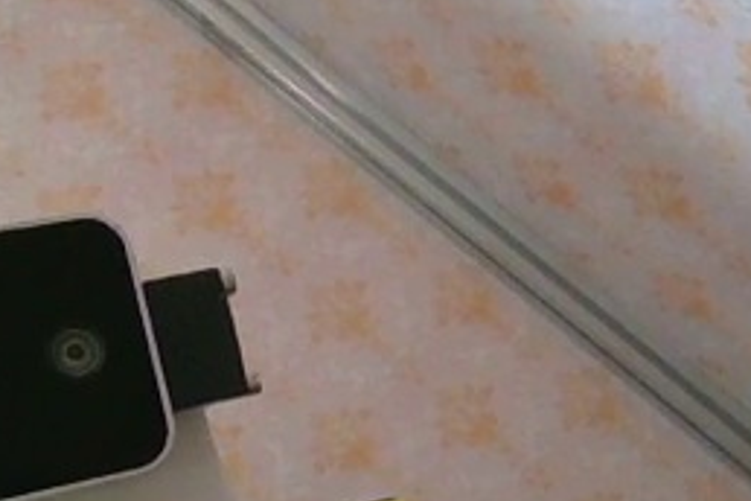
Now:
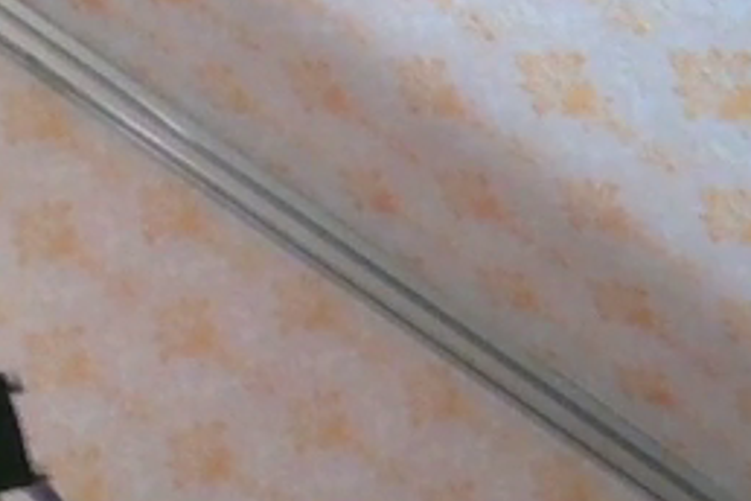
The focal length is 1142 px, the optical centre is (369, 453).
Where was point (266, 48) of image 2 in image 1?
[457, 23]
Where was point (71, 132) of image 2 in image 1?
[239, 100]
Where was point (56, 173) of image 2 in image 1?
[221, 141]
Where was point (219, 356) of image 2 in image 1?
[371, 342]
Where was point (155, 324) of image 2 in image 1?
[309, 303]
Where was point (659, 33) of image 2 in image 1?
out of view
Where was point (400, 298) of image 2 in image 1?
[563, 296]
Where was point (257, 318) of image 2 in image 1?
[413, 306]
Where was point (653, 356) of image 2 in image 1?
out of view
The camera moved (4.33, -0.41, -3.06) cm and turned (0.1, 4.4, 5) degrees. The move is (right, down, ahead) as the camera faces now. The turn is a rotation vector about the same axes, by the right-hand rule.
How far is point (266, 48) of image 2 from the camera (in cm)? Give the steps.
Same point in image 1: (457, 23)
Lens distortion: small
Without the rotation = (457, 23) rotated by (-0.1, -4.4, -5) degrees = (332, 24)
Disparity in x = 332 - 266 = 66 px
Pixels from centre = 332 - 369 = -37 px
Depth = (focal length * move right - pixels from centre * move ahead) / disparity = (1142 * 4.33 - (-37) * (-3.06)) / 66 = (4944.86 - 113.22) / 66 = 4831.64 / 66 = 73.2 cm
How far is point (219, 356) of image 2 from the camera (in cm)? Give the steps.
Same point in image 1: (371, 342)
Lens distortion: small
Without the rotation = (371, 342) rotated by (-0.1, -4.4, -5) degrees = (274, 348)
Disparity in x = 274 - 219 = 55 px
Pixels from centre = 274 - 369 = -95 px
Depth = (focal length * move right - pixels from centre * move ahead) / disparity = (1142 * 4.33 - (-95) * (-3.06)) / 55 = (4944.86 - 290.7) / 55 = 4654.16 / 55 = 84.6 cm
